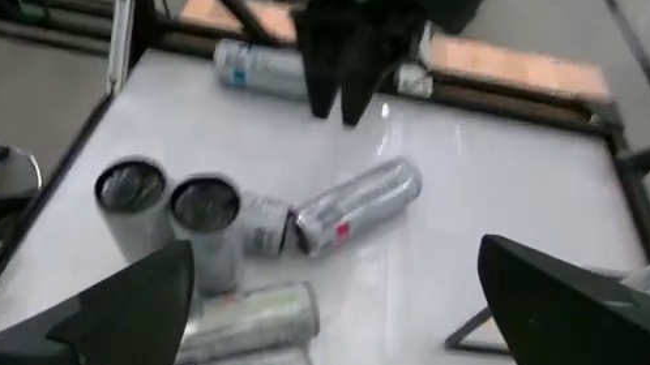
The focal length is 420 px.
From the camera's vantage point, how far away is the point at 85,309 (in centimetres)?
6.6

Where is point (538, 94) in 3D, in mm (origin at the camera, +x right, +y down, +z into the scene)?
(339, -140, 697)

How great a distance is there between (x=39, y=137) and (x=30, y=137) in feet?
0.10

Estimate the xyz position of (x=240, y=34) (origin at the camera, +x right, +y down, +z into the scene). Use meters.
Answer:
(-0.132, -0.232, 0.659)

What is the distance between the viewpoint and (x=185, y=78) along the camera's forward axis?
62.4 centimetres

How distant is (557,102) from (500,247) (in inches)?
27.44

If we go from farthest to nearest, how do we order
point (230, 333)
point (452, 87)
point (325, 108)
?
point (452, 87), point (230, 333), point (325, 108)

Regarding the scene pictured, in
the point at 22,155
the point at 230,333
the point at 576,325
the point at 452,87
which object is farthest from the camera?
the point at 22,155

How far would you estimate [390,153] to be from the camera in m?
0.59

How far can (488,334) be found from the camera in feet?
1.49

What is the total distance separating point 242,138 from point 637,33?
289.9 centimetres

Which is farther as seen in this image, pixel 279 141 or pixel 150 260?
pixel 279 141

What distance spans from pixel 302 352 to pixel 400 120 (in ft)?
1.26

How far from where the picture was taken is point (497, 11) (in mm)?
2528

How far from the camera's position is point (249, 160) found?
0.55 metres

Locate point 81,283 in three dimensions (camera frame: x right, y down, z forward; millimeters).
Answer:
(-252, 105, 419)

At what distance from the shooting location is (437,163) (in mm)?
593

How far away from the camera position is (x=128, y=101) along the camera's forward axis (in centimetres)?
58.0

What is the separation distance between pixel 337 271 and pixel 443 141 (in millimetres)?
268

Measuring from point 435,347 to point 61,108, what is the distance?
1586 millimetres

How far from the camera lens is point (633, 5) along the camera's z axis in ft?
9.09

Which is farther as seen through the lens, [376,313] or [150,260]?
[376,313]

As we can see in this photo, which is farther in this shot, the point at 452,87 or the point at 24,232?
the point at 452,87
